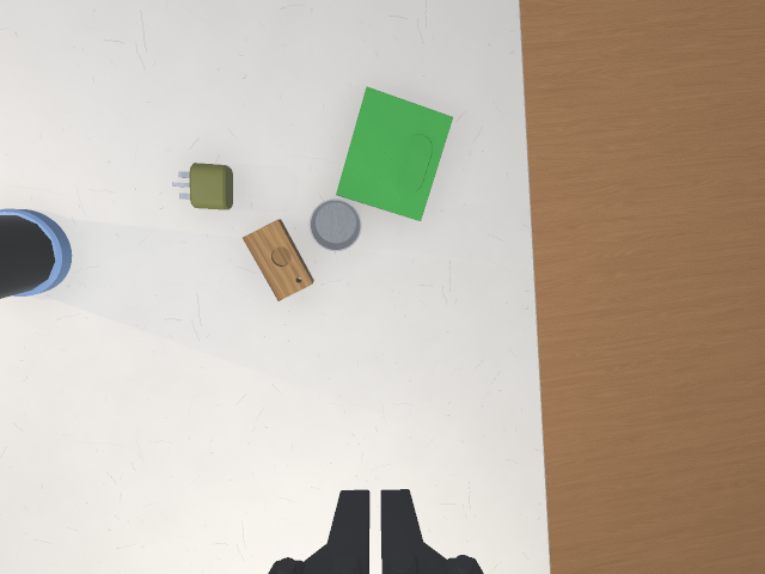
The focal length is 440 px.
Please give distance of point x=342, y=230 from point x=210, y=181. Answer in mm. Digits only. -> 143
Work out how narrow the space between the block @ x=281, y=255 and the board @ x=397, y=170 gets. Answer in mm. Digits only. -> 66
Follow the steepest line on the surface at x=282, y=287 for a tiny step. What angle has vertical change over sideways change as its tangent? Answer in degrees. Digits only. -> 0
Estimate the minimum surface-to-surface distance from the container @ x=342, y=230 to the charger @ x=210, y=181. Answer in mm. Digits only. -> 88
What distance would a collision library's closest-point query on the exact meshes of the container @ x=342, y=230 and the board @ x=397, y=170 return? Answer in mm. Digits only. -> 5
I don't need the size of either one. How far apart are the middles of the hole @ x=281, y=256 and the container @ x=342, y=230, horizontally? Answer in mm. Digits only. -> 68
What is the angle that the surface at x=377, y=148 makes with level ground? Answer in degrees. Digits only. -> 0
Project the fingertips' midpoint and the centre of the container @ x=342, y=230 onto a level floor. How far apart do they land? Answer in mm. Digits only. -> 80
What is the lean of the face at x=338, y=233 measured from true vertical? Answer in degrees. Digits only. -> 89
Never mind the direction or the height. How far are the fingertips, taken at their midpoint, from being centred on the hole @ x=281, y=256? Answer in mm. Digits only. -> 84
